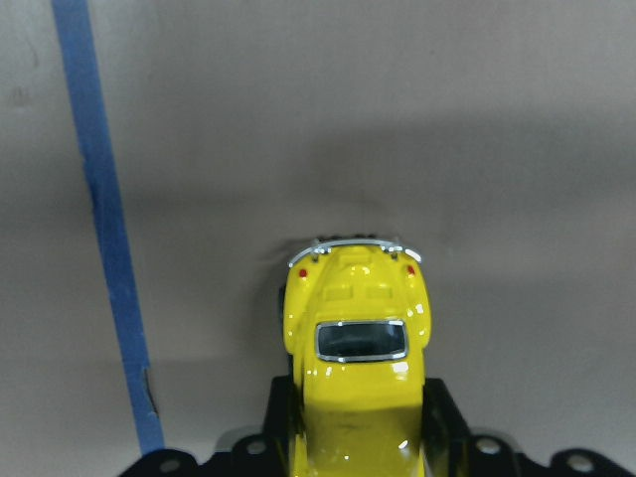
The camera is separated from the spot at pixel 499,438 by 11.2 cm.
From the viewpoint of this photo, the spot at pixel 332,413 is 13.4 cm away.
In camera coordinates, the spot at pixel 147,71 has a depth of 13.8 cm.
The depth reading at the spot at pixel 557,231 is 15.2 cm.
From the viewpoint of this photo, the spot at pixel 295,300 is 14.6 cm away.
